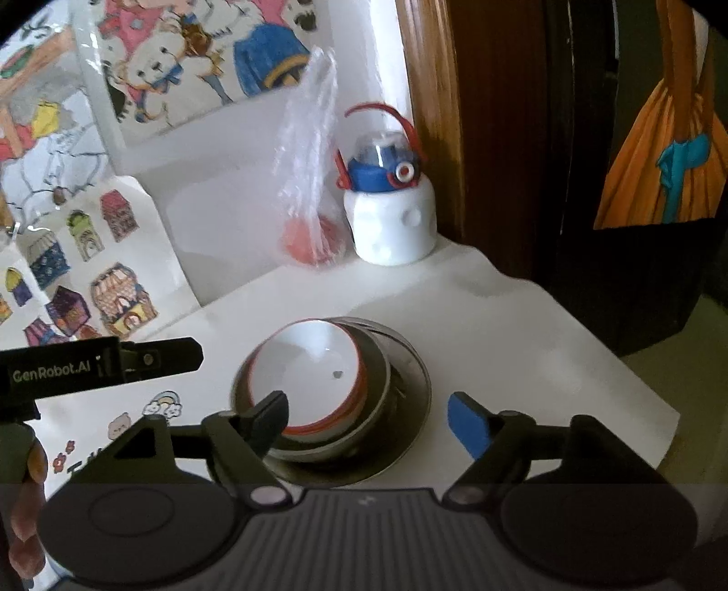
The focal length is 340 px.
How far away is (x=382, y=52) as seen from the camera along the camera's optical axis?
351mm

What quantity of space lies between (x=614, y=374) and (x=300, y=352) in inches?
11.31

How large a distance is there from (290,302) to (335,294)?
0.057m

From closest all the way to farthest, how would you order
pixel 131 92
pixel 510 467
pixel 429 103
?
1. pixel 510 467
2. pixel 131 92
3. pixel 429 103

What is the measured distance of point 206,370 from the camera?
0.349 m

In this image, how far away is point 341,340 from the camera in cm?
24.3

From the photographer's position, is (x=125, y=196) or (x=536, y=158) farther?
(x=536, y=158)

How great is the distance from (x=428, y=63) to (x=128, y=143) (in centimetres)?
35.8

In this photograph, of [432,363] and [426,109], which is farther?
[426,109]

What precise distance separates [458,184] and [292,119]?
222mm

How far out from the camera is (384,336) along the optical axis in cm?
30.3

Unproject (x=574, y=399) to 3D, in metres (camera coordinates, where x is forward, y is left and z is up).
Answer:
(0.249, -0.182, -0.073)

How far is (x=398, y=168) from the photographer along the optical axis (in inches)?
13.10

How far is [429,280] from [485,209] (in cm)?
15.4

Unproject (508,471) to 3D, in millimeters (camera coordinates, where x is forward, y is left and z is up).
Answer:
(63, -31, -34)

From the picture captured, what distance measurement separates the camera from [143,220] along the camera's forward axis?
333 millimetres

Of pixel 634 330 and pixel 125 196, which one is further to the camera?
pixel 634 330

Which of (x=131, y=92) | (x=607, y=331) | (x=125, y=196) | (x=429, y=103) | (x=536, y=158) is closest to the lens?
(x=131, y=92)

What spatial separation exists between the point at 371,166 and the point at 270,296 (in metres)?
0.207

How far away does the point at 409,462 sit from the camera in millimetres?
243

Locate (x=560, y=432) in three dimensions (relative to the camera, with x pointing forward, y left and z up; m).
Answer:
(0.078, -0.053, -0.032)

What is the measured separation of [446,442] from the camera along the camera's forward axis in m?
0.251

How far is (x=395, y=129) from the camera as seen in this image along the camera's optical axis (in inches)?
14.73
